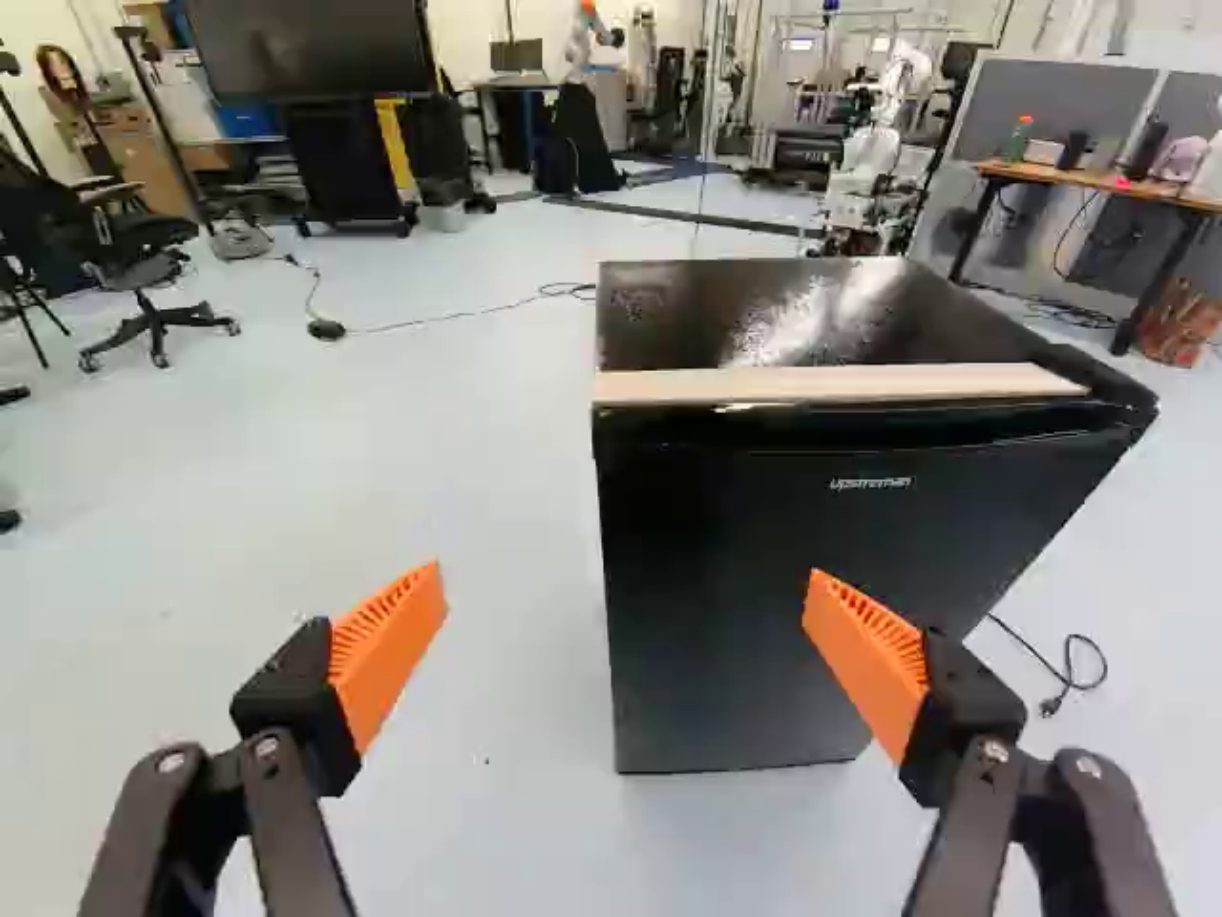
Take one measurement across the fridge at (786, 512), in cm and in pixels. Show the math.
True size: about 44.6 cm
Opposite edges: (600, 519), (1083, 501)
Apparent size = sqrt((1083 - 600)^2 + (519 - 501)^2) = 483 px
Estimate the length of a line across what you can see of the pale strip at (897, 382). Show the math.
True size: about 41.6 cm
Opposite edges: (592, 390), (1067, 379)
Apparent size = sqrt((1067 - 592)^2 + (390 - 379)^2) = 475 px
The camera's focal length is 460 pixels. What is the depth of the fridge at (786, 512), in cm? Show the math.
Depth = focal length * true size / apparent size = 460 * 44.6 / 483 = 42.5 cm
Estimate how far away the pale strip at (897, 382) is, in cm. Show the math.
Depth = focal length * true size / apparent size = 460 * 41.6 / 475 = 40.3 cm
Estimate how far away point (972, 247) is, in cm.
261.6
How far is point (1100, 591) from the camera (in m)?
1.171
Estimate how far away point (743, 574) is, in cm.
45.3
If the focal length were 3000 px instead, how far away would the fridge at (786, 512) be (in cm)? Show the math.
Depth = focal length * true size / apparent size = 3000 * 44.6 / 483 = 277.0 cm
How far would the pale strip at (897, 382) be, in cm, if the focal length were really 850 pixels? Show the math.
Depth = focal length * true size / apparent size = 850 * 41.6 / 475 = 74.4 cm
